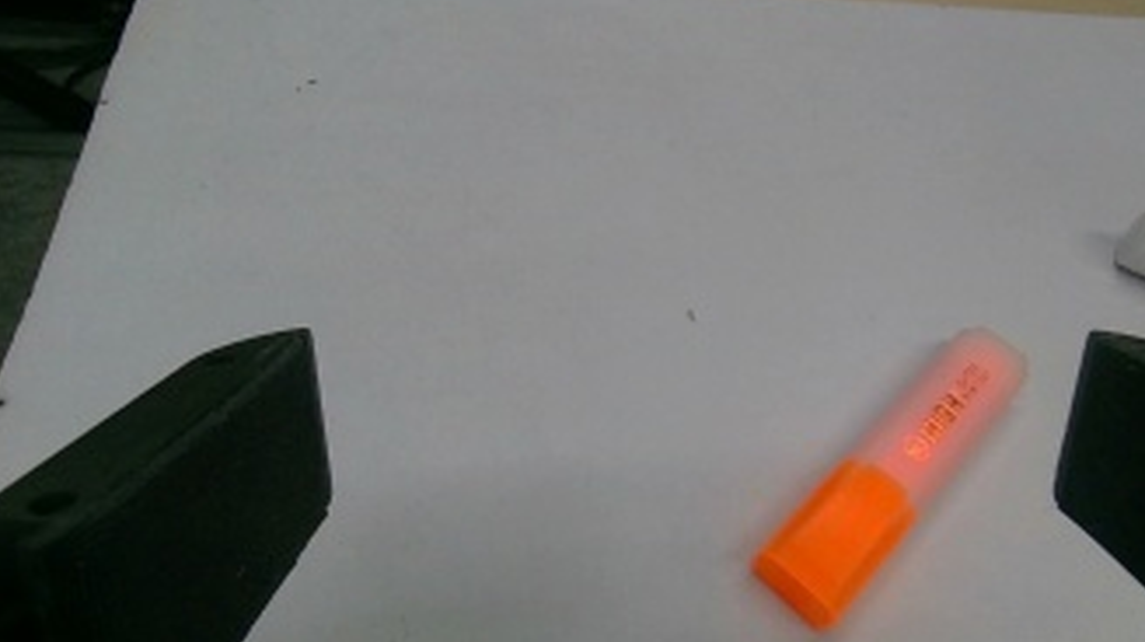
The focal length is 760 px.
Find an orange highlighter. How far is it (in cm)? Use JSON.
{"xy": [891, 472], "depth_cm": 20.3}
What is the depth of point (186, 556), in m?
0.065
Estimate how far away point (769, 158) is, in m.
0.305
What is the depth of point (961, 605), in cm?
19.6
